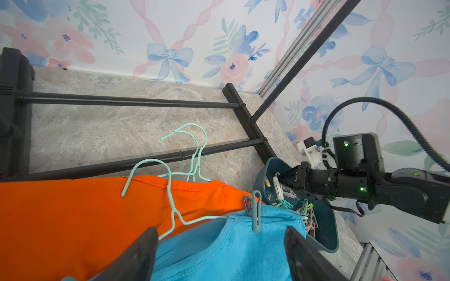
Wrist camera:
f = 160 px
In the wrist camera image, pointing straight at the blue t-shirt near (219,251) requires the gripper to move down.
The lateral correction needed for the teal clothespin near (253,209) is to the right.
Centering the tool tip on the blue t-shirt calls for a sideways translation of 0.1 in to the left.
From the end effector fingertips to the orange shirt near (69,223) it is 6.4 in.
From where the picture was taken, the teal clothespin near (253,209) is about 9.9 in away.
